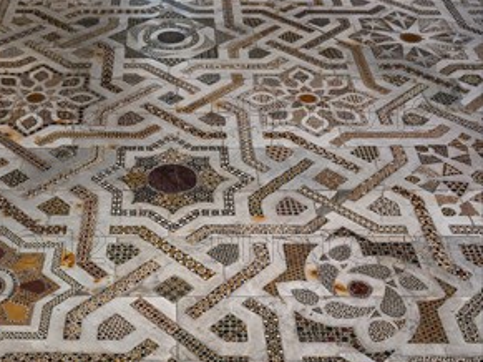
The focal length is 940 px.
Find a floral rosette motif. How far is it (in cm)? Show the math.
Position in the image: (362, 293)
Endpoints: (279, 286), (442, 296)
Size in the image = sqrt((442 - 279)^2 + (296 - 286)^2) = 163 px
Physical size ≈ 58.4 cm
Depth = focal length * physical size / size in the image = 940 * 58.4 / 163 = 336.8 cm
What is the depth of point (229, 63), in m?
4.62
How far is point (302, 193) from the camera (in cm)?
379.1
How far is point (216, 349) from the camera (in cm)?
318.5
